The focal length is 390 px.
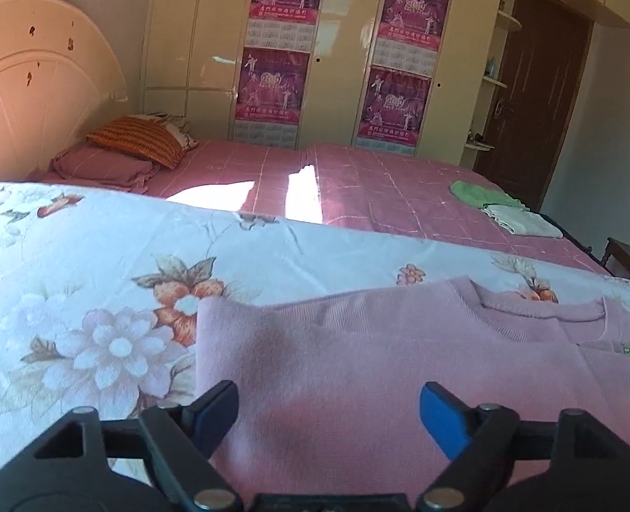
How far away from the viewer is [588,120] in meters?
2.51

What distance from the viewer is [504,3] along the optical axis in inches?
82.35

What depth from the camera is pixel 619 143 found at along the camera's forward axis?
86.28 inches

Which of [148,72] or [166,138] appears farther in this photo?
[148,72]

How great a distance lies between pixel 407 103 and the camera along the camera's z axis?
2.18 meters

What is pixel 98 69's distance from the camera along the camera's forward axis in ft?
4.30

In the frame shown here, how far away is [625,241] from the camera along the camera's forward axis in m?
2.16

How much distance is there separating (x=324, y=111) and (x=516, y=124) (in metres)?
1.61

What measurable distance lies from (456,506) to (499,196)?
1.59 m

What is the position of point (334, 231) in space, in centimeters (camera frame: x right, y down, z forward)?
(1.7, -2.2, 34.7)

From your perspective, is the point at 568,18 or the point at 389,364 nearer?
the point at 389,364

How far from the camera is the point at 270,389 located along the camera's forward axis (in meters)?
0.18

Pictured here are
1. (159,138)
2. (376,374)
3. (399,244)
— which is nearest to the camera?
(376,374)

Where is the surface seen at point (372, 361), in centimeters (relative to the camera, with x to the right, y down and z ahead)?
(3.2, 5.8, 20.9)

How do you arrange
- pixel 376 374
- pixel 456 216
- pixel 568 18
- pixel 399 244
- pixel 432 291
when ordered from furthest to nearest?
pixel 568 18 → pixel 456 216 → pixel 399 244 → pixel 432 291 → pixel 376 374

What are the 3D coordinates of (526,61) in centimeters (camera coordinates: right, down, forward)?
(159.3, -155.0, 241.8)

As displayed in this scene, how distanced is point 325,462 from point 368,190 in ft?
3.75

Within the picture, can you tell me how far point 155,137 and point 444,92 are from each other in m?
1.69

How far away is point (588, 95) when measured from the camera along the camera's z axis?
248.6 centimetres

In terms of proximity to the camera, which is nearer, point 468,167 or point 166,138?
point 166,138

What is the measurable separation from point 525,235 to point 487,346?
1.11 m

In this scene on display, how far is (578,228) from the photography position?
2680mm

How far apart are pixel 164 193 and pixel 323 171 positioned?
0.57 meters
